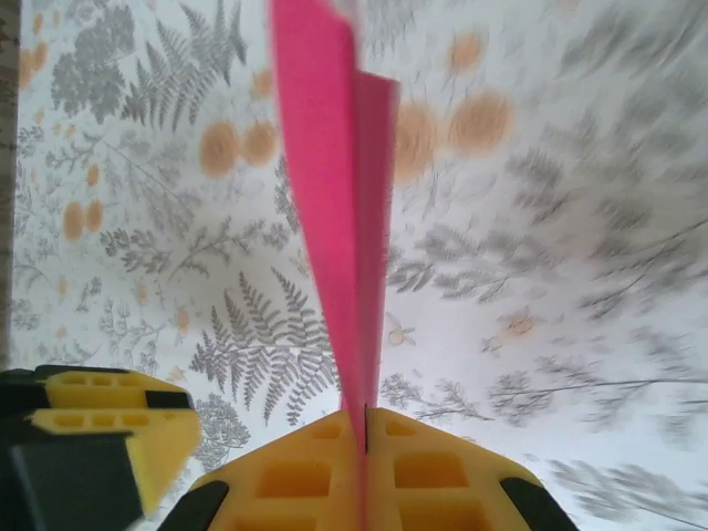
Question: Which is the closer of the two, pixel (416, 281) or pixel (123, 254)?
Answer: Pixel (416, 281).

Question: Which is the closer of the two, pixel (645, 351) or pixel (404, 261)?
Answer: Pixel (645, 351).

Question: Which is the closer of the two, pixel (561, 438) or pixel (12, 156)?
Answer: Pixel (561, 438).

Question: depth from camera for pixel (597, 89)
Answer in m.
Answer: 0.181 metres.

